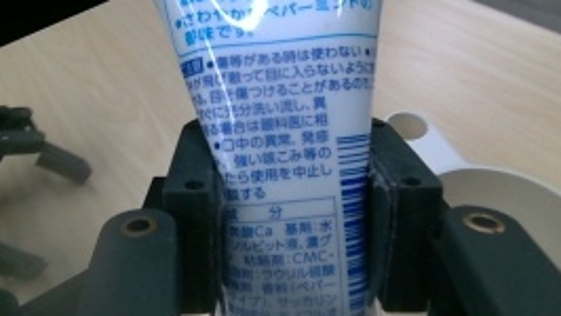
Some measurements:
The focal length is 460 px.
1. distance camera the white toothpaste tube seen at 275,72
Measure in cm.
About 8.1 cm from the camera.
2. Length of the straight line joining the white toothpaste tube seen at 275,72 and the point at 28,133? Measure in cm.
My estimate is 30.3 cm.
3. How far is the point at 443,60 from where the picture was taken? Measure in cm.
About 41.7 cm from the camera.
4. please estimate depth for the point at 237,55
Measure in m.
I'd say 0.081 m.
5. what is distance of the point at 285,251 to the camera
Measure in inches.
It's about 3.4 in away.
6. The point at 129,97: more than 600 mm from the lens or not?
No.
